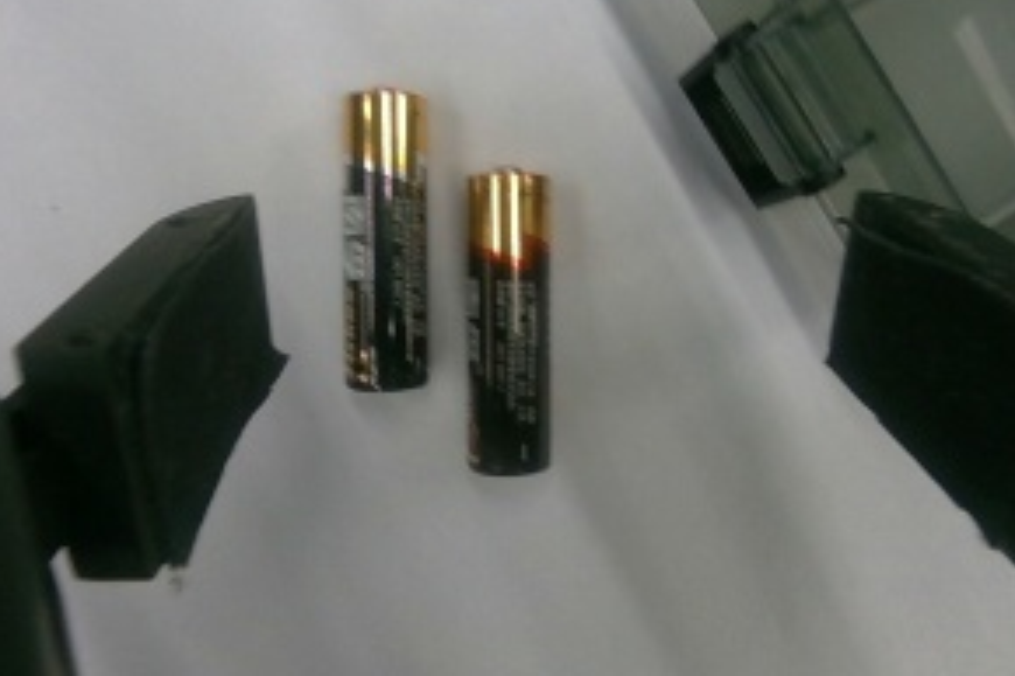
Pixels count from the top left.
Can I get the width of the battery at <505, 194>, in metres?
0.013 m
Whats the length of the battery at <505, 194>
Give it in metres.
0.049 m
